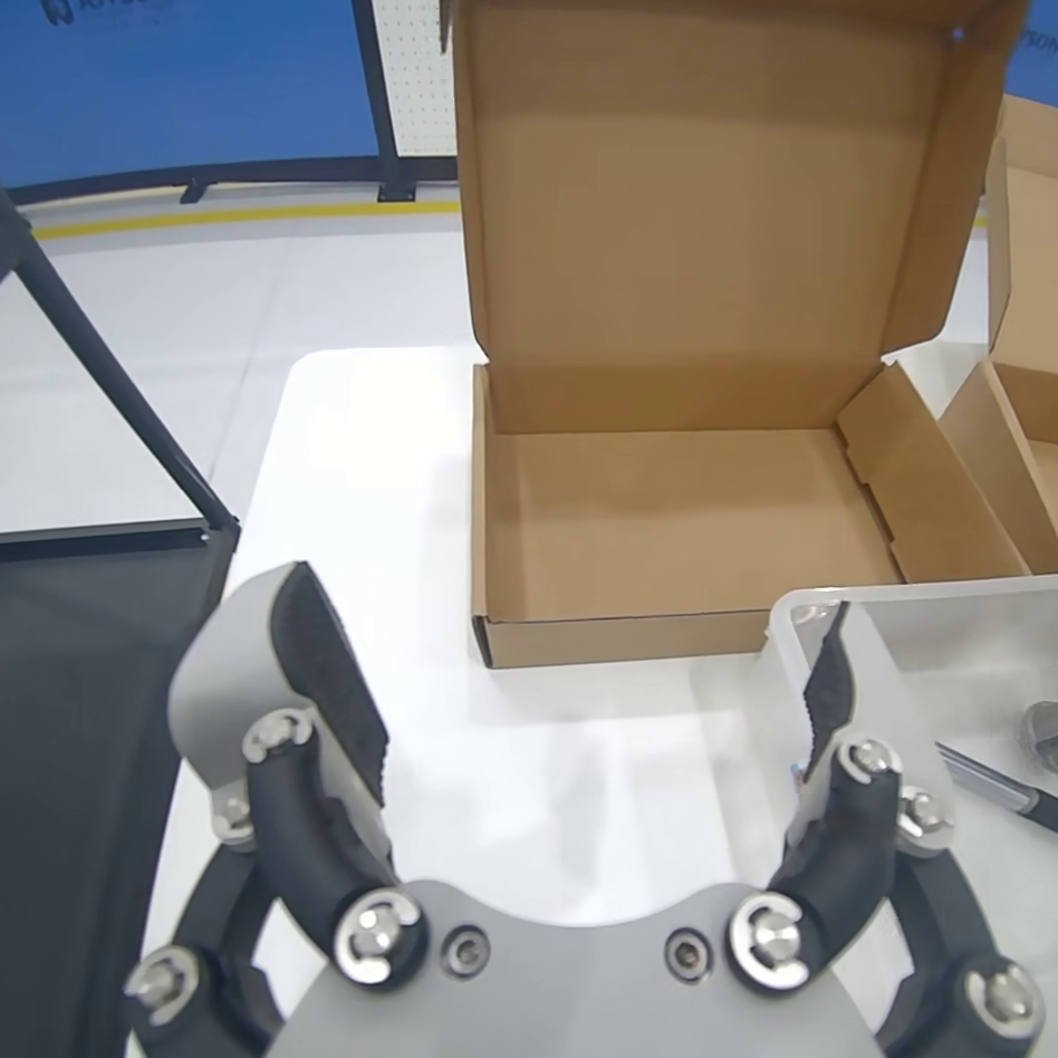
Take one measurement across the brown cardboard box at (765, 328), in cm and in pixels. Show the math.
True size ≈ 32.2 cm
Edges: (475, 328), (940, 328)
Size in pixels = 940 - 475 = 465 px
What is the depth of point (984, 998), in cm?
6.2
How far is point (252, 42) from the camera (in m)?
1.539
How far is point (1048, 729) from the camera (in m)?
0.307
